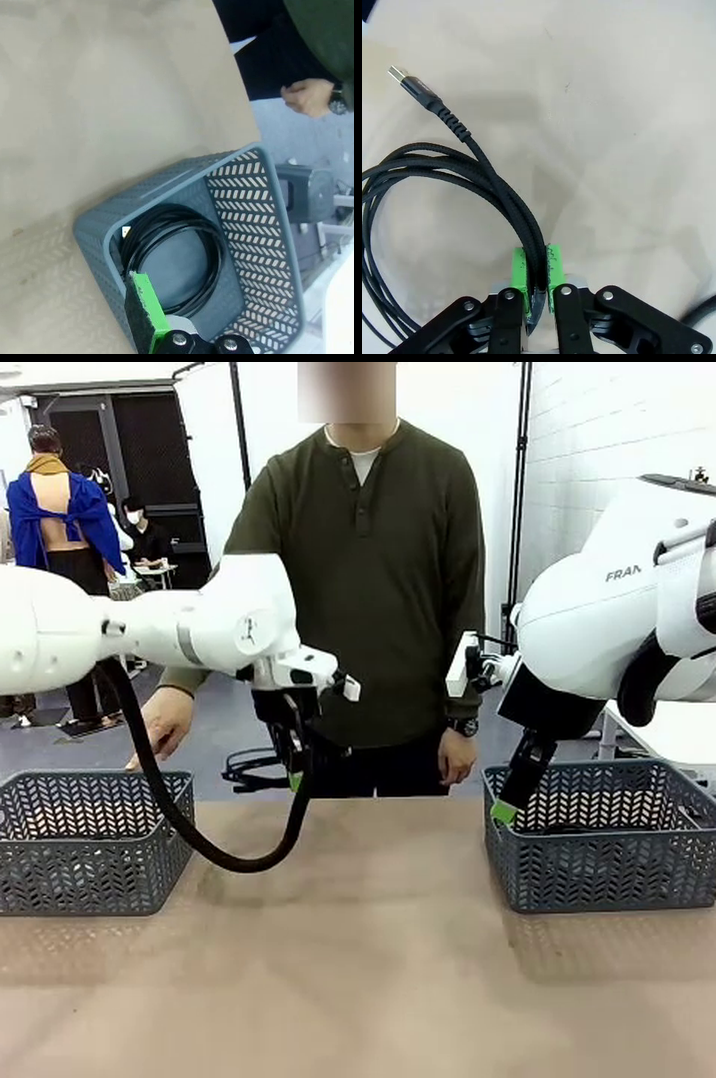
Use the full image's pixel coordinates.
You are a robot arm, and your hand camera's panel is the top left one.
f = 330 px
* **greater camera distance (pixel (127, 194), pixel (231, 125)):** Pixel (231, 125)
* **point-to-point distance pixel (198, 251)–pixel (231, 125):** 16.8 cm
* **pixel (209, 133) ↔ pixel (5, 78) distance:** 26.0 cm
* **pixel (198, 251) distance to camera:** 42.7 cm
* **pixel (192, 99) z-depth:** 38.1 cm
